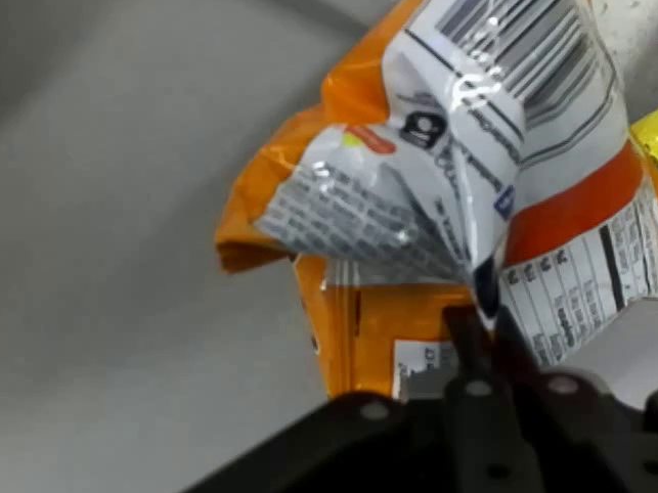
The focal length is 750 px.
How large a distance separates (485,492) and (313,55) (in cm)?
16.5

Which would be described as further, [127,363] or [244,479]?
[127,363]

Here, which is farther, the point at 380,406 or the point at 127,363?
the point at 127,363

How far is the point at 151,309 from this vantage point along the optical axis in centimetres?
28.0

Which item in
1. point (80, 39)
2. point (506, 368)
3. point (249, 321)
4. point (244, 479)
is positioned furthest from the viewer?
point (249, 321)

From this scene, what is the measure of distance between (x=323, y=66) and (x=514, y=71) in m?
0.098

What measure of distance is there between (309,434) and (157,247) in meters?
0.167

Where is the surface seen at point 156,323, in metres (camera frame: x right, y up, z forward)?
(-0.066, -0.029, 0.284)

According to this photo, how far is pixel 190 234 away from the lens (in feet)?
0.862

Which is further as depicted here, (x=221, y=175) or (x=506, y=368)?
(x=221, y=175)

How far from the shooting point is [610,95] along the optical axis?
5.95 inches

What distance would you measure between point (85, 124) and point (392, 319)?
5.14 inches

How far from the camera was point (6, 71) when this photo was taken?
23.2cm

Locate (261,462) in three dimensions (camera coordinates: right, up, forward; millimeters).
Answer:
(-10, -31, 104)

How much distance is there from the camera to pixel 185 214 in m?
0.258

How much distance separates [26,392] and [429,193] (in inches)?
8.82

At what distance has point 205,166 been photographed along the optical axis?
0.248 m

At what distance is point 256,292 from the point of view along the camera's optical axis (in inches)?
10.83

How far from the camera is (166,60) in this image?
0.230m

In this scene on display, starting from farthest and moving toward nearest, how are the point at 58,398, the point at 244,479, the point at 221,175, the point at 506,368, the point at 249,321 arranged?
the point at 58,398
the point at 249,321
the point at 221,175
the point at 506,368
the point at 244,479

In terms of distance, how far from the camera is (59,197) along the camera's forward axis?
25.6 centimetres

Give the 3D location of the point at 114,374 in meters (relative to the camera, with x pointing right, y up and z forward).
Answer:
(-0.086, -0.051, 0.298)
